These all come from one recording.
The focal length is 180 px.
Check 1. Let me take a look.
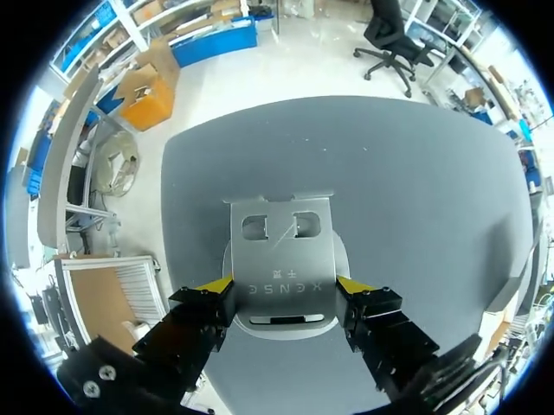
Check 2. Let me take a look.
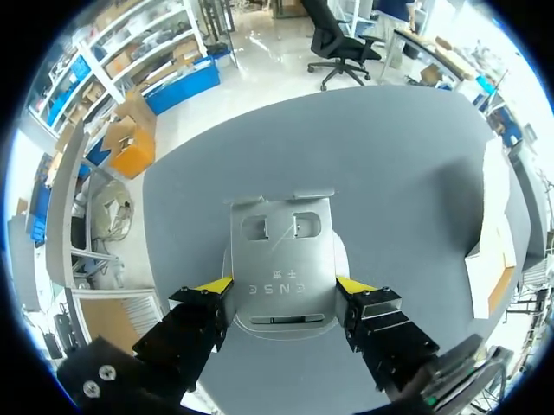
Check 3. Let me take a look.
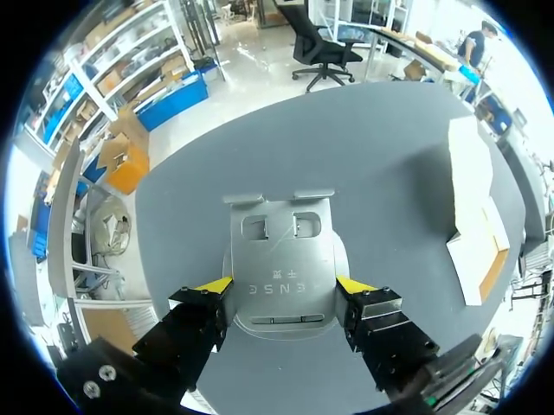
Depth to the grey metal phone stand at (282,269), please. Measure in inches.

4.2 in.

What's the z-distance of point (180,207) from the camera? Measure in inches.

11.1 in.

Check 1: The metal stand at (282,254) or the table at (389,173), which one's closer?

The metal stand.

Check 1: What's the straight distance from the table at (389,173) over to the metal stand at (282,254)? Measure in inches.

6.6 in.

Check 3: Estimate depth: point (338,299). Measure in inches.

3.8 in.

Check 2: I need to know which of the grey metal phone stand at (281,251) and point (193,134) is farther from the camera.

Point (193,134).

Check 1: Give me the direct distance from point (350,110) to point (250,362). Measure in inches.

13.5 in.

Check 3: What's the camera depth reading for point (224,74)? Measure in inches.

68.5 in.

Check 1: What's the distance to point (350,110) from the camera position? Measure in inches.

8.0 in.

